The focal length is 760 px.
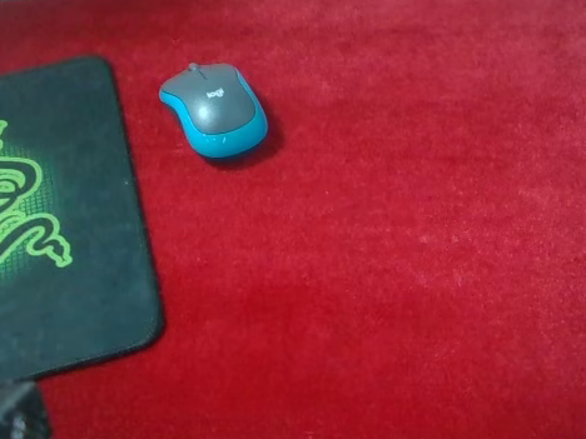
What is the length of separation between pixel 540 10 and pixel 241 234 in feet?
0.920

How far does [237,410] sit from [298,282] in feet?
0.260

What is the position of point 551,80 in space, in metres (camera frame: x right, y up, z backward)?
(0.168, 0.090, -0.497)

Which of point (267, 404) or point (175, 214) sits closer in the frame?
point (267, 404)

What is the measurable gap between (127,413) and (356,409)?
0.111 meters

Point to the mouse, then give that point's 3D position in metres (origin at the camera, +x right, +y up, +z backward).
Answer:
(213, 109), at (-0.047, 0.065, -0.455)

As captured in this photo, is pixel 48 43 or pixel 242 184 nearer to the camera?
pixel 242 184

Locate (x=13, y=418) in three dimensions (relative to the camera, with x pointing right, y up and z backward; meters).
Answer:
(-0.040, -0.029, -0.112)

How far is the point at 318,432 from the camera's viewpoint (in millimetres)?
357

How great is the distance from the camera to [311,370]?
0.377 m

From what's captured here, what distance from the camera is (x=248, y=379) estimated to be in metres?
0.378

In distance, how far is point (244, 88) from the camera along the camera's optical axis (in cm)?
47.0

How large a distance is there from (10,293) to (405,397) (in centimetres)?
21.9

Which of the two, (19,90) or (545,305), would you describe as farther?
(19,90)

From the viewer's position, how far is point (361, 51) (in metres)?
0.533

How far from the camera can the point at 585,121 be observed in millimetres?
470

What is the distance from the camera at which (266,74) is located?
0.526 m

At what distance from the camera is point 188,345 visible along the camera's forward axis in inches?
15.50
